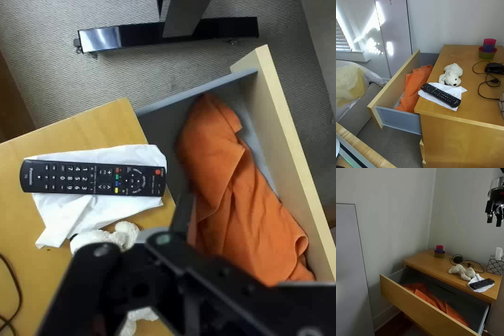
- the depth at the drawer @ (x=293, y=153)?
Options: 25.5in | 49.5in
- 25.5in
- From this vantage point, how far off is the orange cloth @ (x=233, y=186)?
Options: 30.9in | 21.6in | 44.2in | 15.1in
- 30.9in
- Depth of the surface at (x=47, y=137) from the viewer?
Options: 5.6in | 11.2in | 22.2in
- 22.2in
